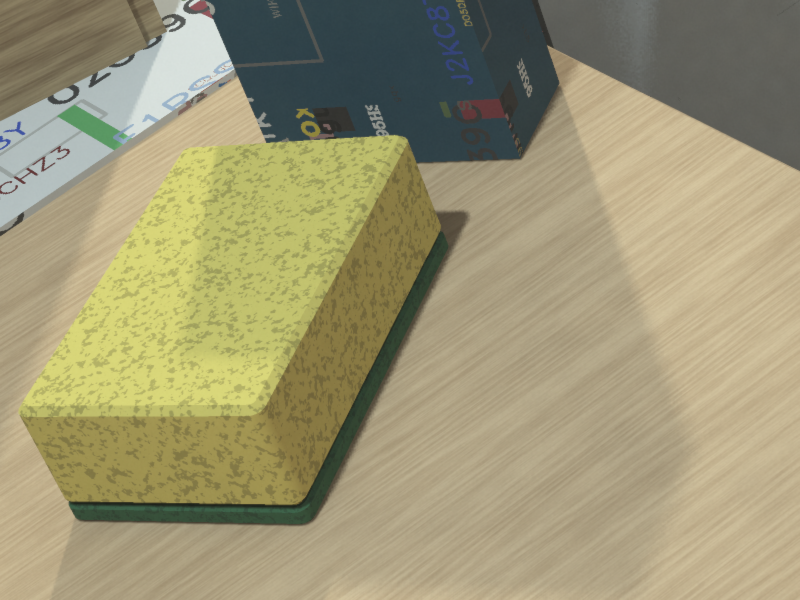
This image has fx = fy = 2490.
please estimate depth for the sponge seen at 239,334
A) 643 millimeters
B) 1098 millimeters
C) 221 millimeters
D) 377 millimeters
A
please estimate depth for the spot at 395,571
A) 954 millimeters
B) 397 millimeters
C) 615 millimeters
C
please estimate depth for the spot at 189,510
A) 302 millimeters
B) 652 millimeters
B
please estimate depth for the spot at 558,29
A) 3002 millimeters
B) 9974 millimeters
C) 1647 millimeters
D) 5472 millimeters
C
